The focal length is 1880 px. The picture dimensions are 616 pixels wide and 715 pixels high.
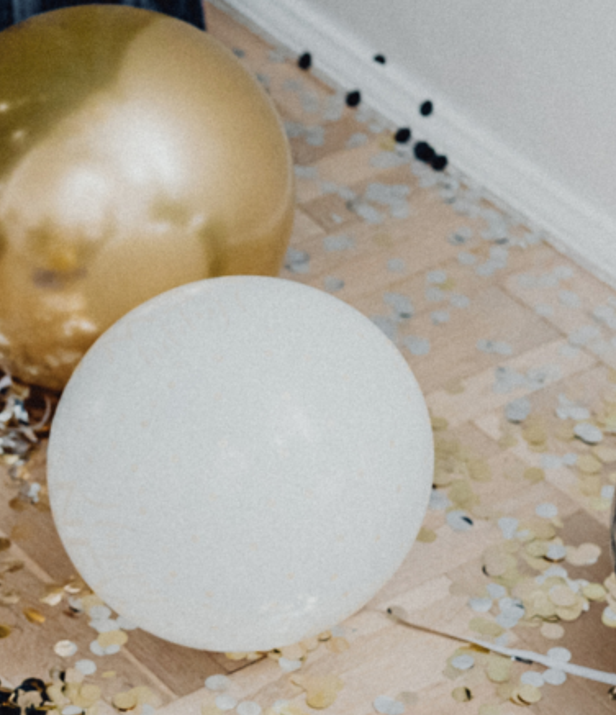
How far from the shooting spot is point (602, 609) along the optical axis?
1936 millimetres

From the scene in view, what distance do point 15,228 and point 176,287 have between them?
18 cm

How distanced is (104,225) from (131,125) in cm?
11

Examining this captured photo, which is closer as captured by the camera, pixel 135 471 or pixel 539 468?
pixel 135 471

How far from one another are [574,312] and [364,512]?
0.74m

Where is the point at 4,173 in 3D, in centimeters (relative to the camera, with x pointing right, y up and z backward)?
(-31, 19, -196)

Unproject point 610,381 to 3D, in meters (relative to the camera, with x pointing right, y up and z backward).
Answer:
(0.36, -0.03, -2.24)

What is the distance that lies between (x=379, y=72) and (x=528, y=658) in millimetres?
1077

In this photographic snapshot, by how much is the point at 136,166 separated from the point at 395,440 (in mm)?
439

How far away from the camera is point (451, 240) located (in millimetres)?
2462

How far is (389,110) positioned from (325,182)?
0.19 meters

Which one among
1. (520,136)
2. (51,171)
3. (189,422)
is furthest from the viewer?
(520,136)

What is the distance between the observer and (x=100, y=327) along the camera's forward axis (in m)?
2.00

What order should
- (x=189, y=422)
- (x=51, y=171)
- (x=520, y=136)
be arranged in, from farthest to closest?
(x=520, y=136) > (x=51, y=171) > (x=189, y=422)

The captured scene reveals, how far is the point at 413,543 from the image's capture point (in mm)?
1978

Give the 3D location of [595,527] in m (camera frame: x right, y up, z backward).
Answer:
(0.31, -0.18, -2.04)

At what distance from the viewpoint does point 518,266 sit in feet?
7.93

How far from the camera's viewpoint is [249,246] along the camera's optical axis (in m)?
2.05

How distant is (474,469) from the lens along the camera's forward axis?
82.7 inches

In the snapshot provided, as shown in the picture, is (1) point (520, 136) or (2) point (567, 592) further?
(1) point (520, 136)

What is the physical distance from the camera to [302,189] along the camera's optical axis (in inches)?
100

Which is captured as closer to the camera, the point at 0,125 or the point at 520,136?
the point at 0,125

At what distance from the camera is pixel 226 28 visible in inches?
113
